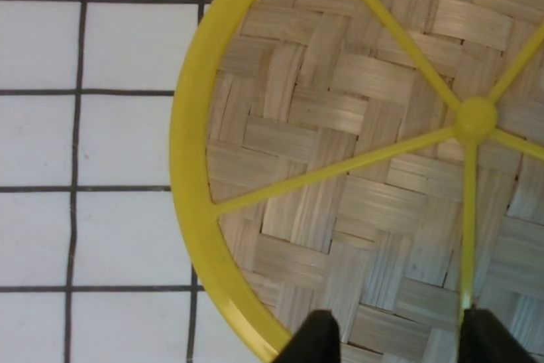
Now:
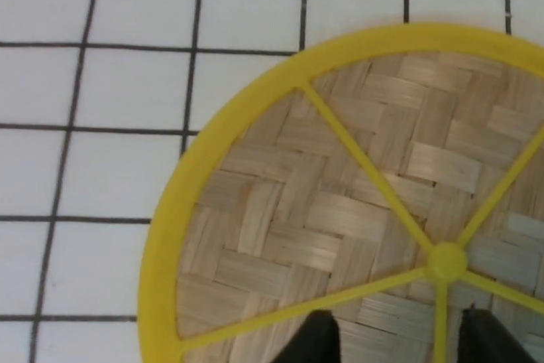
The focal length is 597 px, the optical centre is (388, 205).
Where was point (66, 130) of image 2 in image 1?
[82, 1]
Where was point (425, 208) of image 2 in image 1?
[453, 67]
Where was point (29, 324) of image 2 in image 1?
[67, 194]
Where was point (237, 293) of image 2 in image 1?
[265, 158]
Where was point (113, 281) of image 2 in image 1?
[143, 153]
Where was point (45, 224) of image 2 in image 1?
[71, 98]
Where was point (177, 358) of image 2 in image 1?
[210, 221]
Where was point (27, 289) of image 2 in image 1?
[61, 161]
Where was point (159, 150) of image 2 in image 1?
[176, 20]
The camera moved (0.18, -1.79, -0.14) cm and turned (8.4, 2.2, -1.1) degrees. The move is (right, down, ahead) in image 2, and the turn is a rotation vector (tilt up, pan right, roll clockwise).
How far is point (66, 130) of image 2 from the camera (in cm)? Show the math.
Same point in image 1: (82, 1)
Lens distortion: small
With the camera's turn undone = (82, 1) rotated by (-8.4, -2.2, 1.1) degrees = (68, 86)
Parallax in y = 86 - 130 = -44 px
Pixels from centre = 86 - 205 = -119 px
Depth = (focal length * move down - pixels from centre * move ahead) / parallax = (597 * (-1.79) - (-119) * (-0.14)) / (-44) = (-1068.63 - 16.66) / (-44) = -1085.29 / (-44) = 24.7 cm
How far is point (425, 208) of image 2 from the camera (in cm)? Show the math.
Same point in image 1: (453, 67)
Lens distortion: small
With the camera's turn undone = (453, 67) rotated by (-8.4, -2.2, 1.1) degrees = (430, 158)
Parallax in y = 158 - 208 = -50 px
Pixels from centre = 158 - 205 = -47 px
Depth = (focal length * move down - pixels from centre * move ahead) / parallax = (597 * (-1.79) - (-47) * (-0.14)) / (-50) = (-1068.63 - 6.58) / (-50) = -1075.21 / (-50) = 21.5 cm
